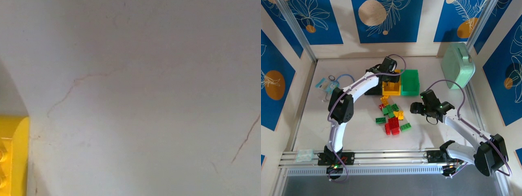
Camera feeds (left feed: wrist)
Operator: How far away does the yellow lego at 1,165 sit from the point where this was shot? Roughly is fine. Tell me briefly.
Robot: Seen from the camera, the yellow lego at 1,165 lies at a depth of 19 centimeters.
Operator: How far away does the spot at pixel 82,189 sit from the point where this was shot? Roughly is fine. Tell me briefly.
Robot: Seen from the camera, the spot at pixel 82,189 lies at a depth of 19 centimeters.
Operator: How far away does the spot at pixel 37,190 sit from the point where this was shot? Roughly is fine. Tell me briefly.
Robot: Seen from the camera, the spot at pixel 37,190 lies at a depth of 20 centimeters.
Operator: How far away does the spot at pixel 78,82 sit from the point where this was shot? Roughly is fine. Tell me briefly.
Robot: Seen from the camera, the spot at pixel 78,82 lies at a depth of 20 centimeters.
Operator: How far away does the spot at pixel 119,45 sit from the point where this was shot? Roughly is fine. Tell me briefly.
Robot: Seen from the camera, the spot at pixel 119,45 lies at a depth of 20 centimeters.
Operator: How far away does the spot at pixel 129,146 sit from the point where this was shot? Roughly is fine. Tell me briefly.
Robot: Seen from the camera, the spot at pixel 129,146 lies at a depth of 19 centimeters.
